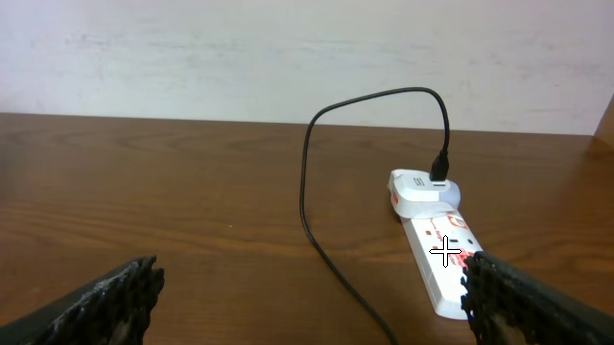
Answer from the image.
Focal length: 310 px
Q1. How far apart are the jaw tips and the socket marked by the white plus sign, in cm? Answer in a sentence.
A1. Distance from the claw tips to the socket marked by the white plus sign is estimated at 24.8 cm.

